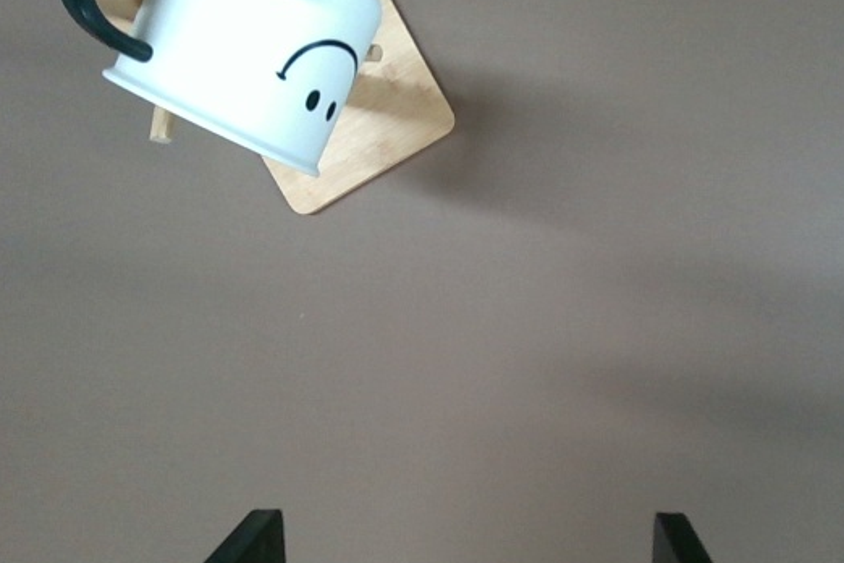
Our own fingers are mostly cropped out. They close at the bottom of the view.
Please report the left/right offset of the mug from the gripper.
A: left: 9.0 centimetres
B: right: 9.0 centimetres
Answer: A: left: 9.0 centimetres
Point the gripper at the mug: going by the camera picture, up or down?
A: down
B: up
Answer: B: up
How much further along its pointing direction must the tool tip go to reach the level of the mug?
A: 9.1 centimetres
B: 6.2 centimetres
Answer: A: 9.1 centimetres
